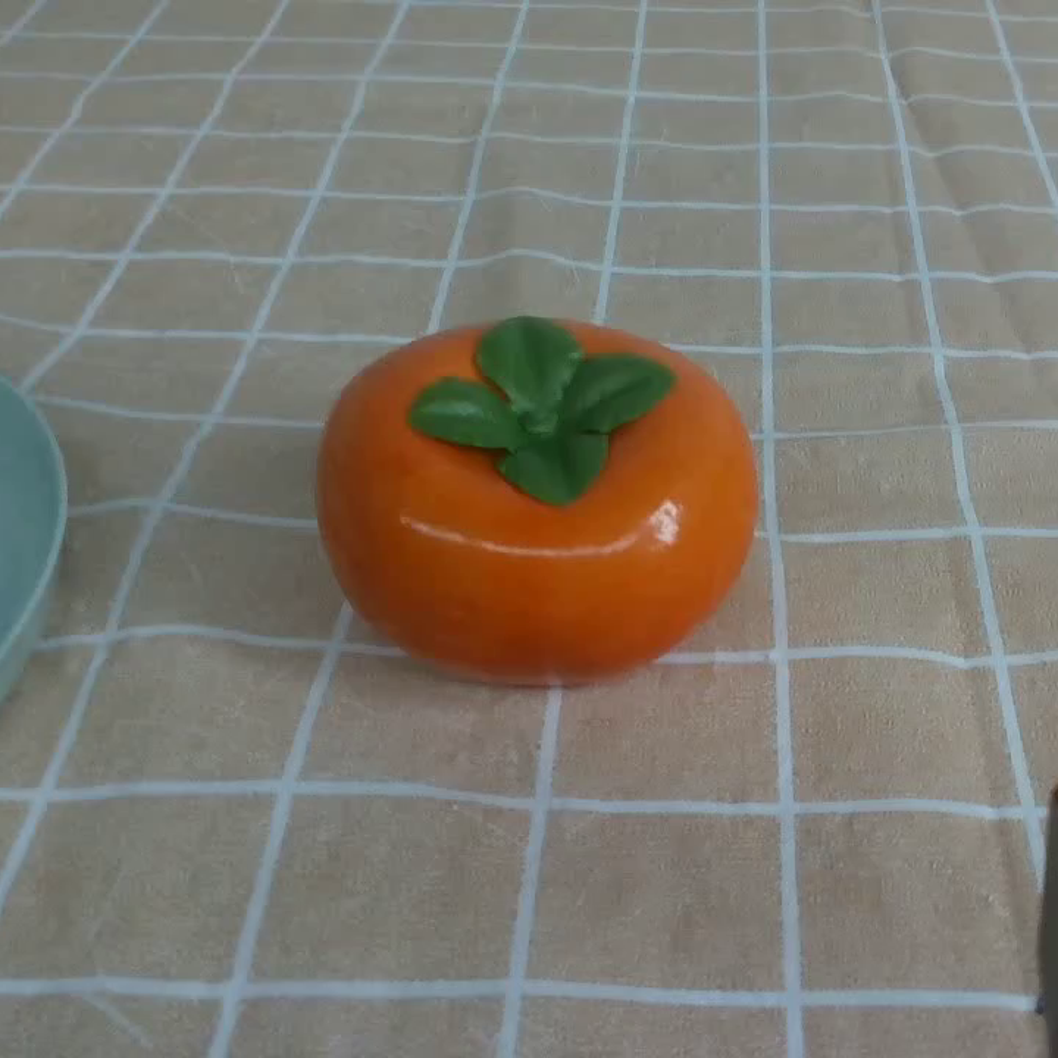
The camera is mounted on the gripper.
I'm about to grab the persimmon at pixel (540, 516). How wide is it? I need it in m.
0.086 m
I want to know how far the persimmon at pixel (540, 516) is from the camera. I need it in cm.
24.5 cm
